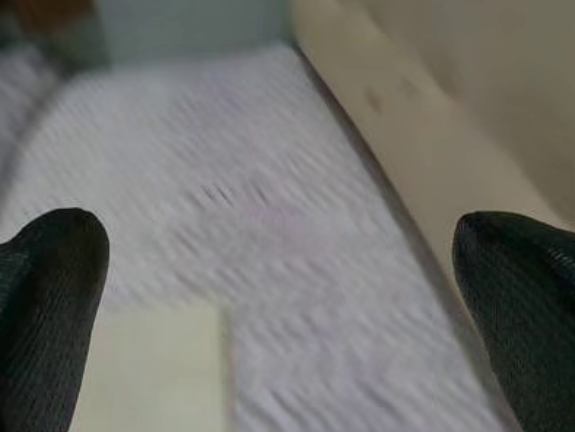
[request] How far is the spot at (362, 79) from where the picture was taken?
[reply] 54 cm.
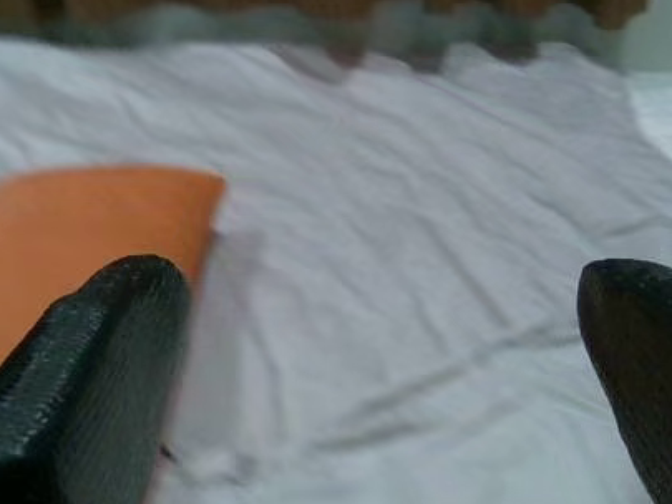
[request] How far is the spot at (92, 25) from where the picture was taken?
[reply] 102 cm.
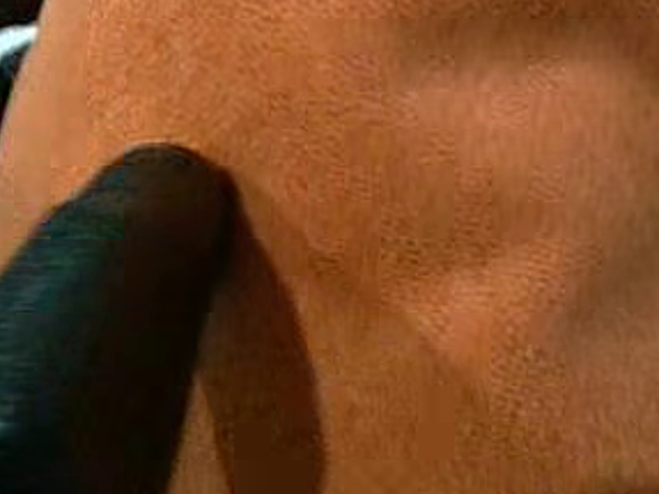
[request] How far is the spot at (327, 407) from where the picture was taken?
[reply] 10 cm.
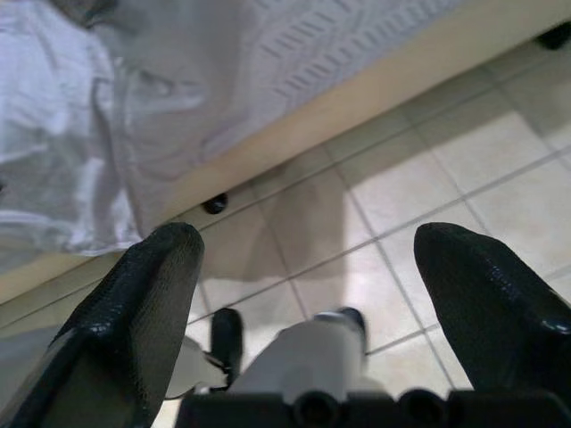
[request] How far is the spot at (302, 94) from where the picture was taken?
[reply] 53 cm.
